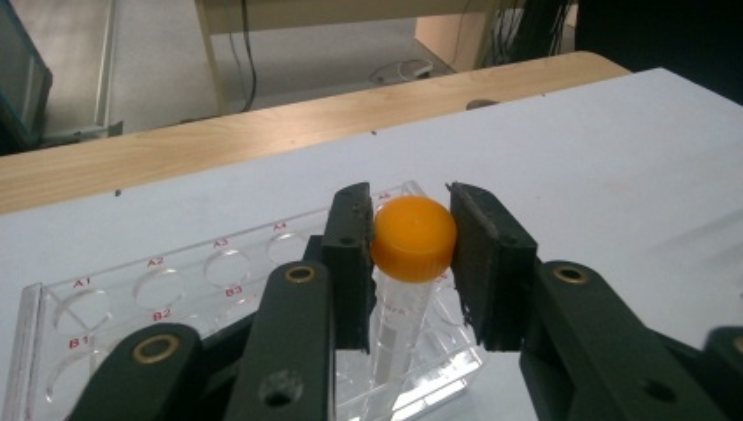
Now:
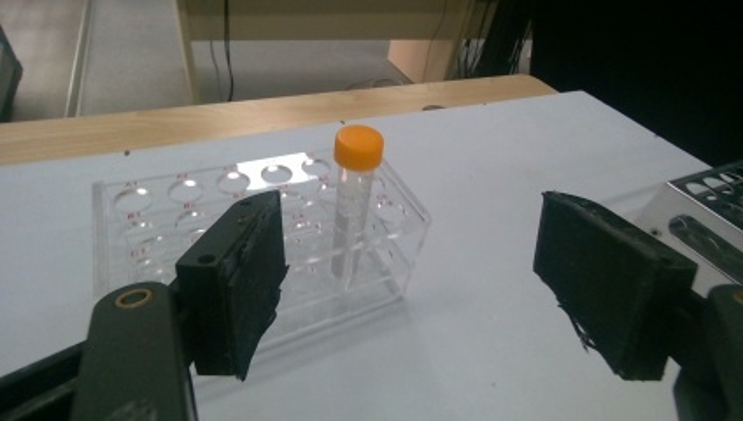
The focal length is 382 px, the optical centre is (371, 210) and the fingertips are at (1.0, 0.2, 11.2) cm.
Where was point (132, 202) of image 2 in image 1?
[82, 314]
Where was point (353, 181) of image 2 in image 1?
[403, 294]
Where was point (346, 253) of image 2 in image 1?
[390, 385]
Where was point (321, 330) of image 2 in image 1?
out of view
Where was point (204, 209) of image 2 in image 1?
[183, 316]
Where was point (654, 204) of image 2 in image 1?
out of view
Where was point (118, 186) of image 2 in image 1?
[66, 286]
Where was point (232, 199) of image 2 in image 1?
[224, 297]
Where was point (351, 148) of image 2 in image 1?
[401, 251]
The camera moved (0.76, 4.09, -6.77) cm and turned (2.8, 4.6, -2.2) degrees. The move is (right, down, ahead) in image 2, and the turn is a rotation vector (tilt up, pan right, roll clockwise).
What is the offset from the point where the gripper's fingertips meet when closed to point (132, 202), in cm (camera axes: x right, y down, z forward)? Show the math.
Match in image 1: (82, 314)
Lens distortion: small
Without the rotation = (82, 314) rotated by (-2.8, -4.6, 2.2) degrees = (21, 330)
Parallax in y = 330 − 202 = 128 px
Pixels from centre = 330 − 210 = 120 px
Depth = (focal length × move down − pixels from centre × move ahead) / parallax = (382 × 4.09 − 120 × (-6.77)) / 128 = (1562.38 − (-812.4)) / 128 = 2374.78 / 128 = 18.6 cm
Right of the camera = (x − centre x) × depth / focal length = (132 − 371) × 18.6 / 382 = -11.6 cm
Down from the camera = (y − centre y) × depth / focal length = (202 − 210) × 18.6 / 382 = -0.4 cm
From the fingertips = (right, down, depth) − fingertips = (-11.6, -0.4, 18.6) − (1.0, 0.2, 11.2) = (-12.6, -0.6, 7.4) cm
Between the fingers? no
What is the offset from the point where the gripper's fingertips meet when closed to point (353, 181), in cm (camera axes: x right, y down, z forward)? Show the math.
Match in image 1: (403, 294)
Lens distortion: small
Without the rotation = (403, 294) rotated by (-2.8, -4.6, 2.2) degrees = (369, 314)
Parallax in y = 314 − 181 = 133 px
Pixels from centre = 314 − 210 = 104 px
Depth = (focal length × move down − pixels from centre × move ahead) / parallax = (382 × 4.09 − 104 × (-6.77)) / 133 = (1562.38 − (-704.08)) / 133 = 2266.46 / 133 = 17.0 cm
Right of the camera = (x − centre x) × depth / focal length = (353 − 371) × 17.0 / 382 = -0.8 cm
Down from the camera = (y − centre y) × depth / focal length = (181 − 210) × 17.0 / 382 = -1.3 cm
From the fingertips = (right, down, depth) − fingertips = (-0.8, -1.3, 17.0) − (1.0, 0.2, 11.2) = (-1.8, -1.5, 5.8) cm
Between the fingers? no
